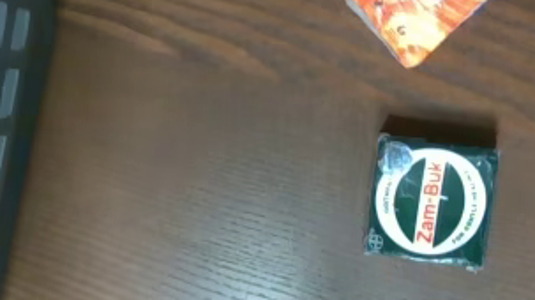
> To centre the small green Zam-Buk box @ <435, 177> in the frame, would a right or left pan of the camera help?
right
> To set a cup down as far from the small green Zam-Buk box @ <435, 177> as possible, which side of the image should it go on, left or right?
left
